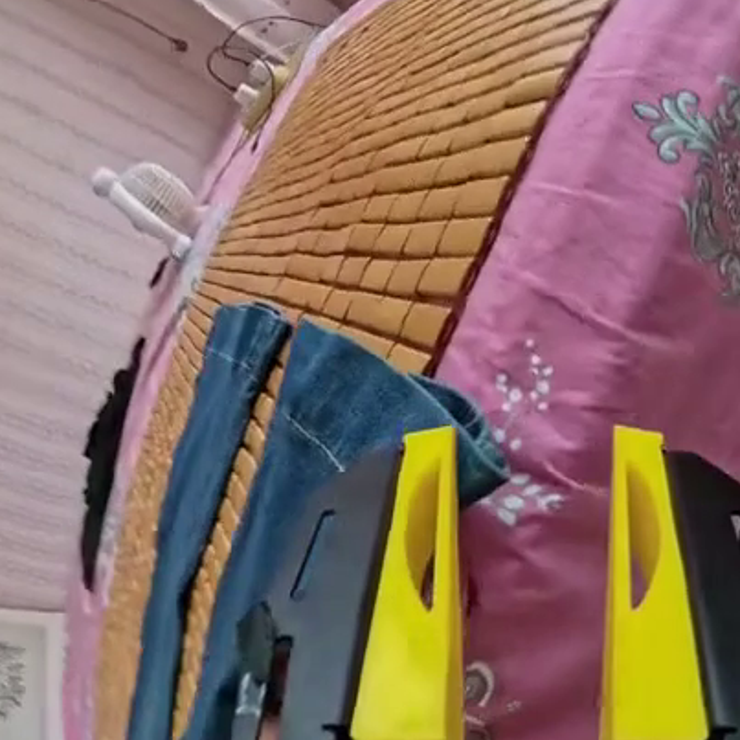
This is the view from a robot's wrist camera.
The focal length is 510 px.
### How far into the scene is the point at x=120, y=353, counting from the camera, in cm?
211.5 centimetres

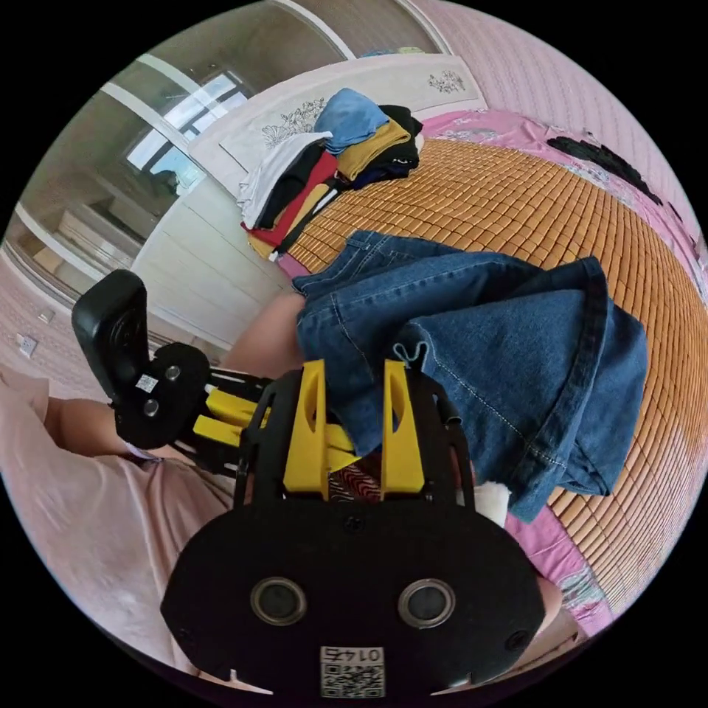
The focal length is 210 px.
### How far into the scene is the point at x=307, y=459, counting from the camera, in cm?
6.6 centimetres

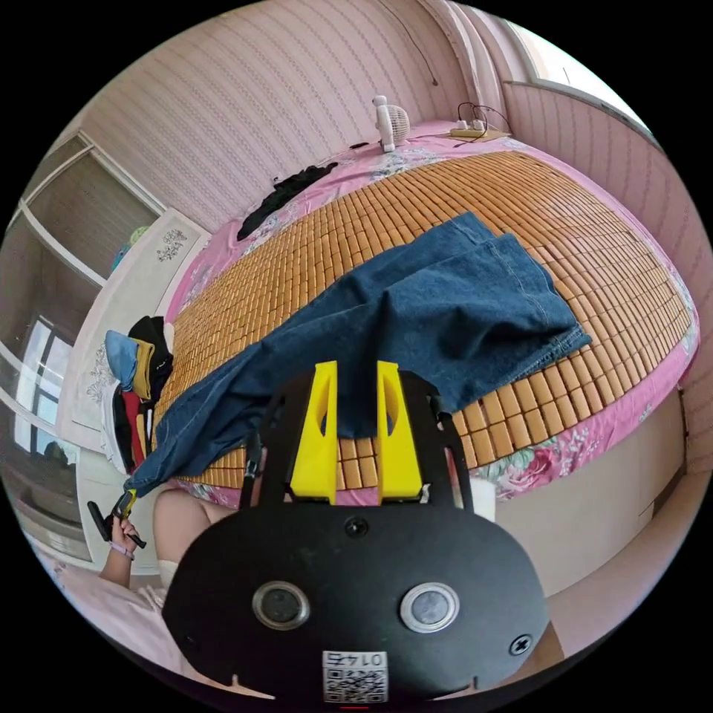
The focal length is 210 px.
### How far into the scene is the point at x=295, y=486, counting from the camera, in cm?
5.9 centimetres

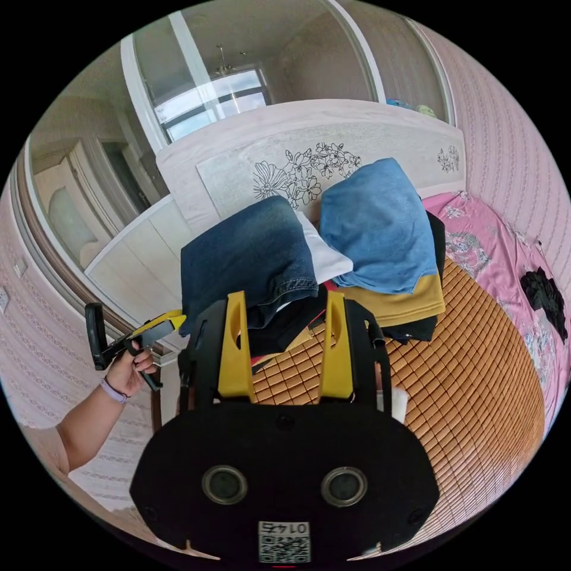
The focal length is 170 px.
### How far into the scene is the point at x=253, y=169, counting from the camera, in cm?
41.5 centimetres

